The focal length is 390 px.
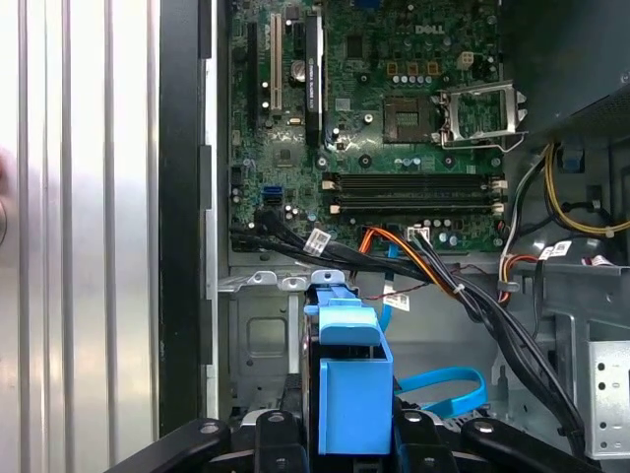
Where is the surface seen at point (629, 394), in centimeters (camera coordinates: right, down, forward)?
(16.4, 7.9, 20.0)

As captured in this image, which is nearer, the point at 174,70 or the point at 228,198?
the point at 174,70

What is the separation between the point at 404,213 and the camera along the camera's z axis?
33.8 centimetres

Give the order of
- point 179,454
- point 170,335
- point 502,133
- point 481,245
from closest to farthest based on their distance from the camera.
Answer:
point 179,454 → point 170,335 → point 502,133 → point 481,245

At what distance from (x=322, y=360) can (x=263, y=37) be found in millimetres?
323

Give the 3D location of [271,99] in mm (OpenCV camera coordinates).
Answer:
(-35, -122, 334)

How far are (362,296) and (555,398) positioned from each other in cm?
14.0

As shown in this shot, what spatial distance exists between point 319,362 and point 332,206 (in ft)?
0.717

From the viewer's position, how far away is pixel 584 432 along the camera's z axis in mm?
206

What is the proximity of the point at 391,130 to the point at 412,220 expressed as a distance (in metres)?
0.082

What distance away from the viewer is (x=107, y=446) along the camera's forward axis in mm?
354

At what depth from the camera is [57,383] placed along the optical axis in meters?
0.356

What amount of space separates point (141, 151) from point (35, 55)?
0.137 meters

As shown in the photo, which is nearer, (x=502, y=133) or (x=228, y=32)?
(x=502, y=133)

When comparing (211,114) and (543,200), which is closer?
(211,114)

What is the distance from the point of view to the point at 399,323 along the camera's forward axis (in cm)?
36.2

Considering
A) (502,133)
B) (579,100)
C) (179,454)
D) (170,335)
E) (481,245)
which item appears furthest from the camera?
(481,245)

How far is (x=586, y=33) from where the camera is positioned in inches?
10.07

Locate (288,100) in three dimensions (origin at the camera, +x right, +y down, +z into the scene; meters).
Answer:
(-0.021, -0.125, 0.346)

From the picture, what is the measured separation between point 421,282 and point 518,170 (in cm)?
15.2

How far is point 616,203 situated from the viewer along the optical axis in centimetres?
35.6

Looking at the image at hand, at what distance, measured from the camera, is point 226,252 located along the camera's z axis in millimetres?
332

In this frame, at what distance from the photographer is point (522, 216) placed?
35.7 cm
